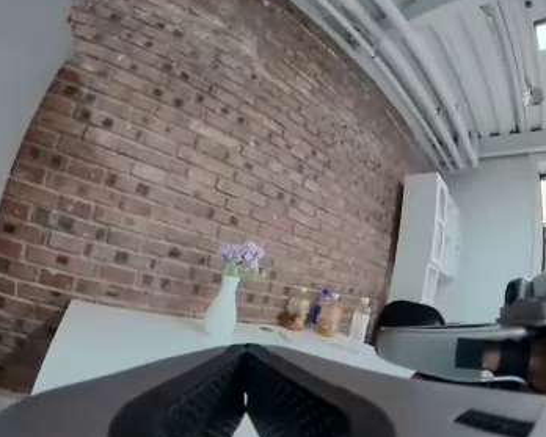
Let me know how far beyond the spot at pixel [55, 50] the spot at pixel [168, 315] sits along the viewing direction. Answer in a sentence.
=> The front-to-back separation from the spot at pixel [55, 50] back to the spot at pixel [168, 315] is 342 millimetres.
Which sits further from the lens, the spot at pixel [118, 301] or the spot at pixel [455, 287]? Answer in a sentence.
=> Measured from the camera, the farther of the spot at pixel [455, 287] and the spot at pixel [118, 301] is the spot at pixel [455, 287].
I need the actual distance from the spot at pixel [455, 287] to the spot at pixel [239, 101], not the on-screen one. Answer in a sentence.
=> Between the spot at pixel [455, 287] and the spot at pixel [239, 101], the distance is 2521 millimetres.
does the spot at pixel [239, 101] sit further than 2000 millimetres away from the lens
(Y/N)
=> N
